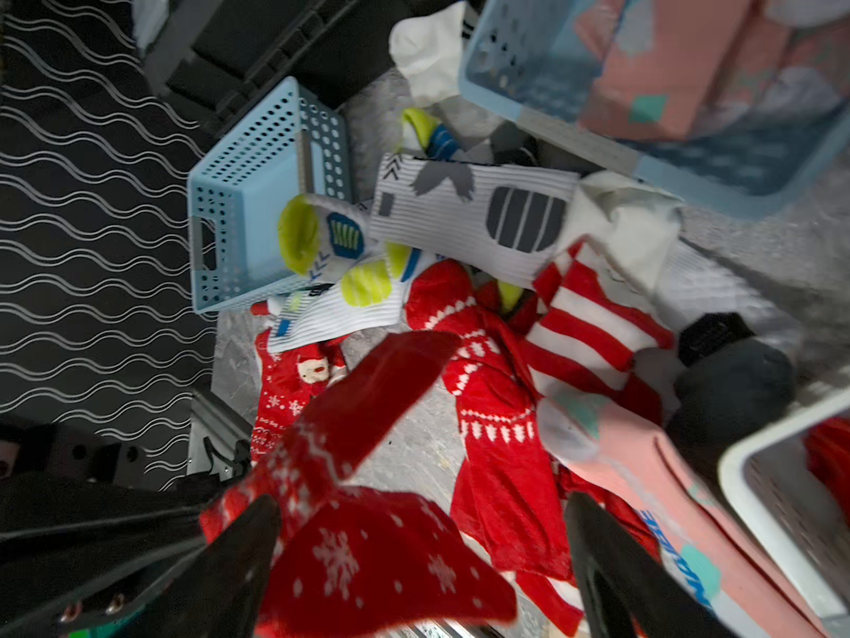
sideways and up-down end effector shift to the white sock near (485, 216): right: 44 millimeters and up: 26 millimeters
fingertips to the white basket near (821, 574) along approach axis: 27 millimeters
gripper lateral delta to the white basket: right: 166 millimeters
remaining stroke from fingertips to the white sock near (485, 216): 220 millimeters
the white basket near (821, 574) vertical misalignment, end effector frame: down: 71 millimeters
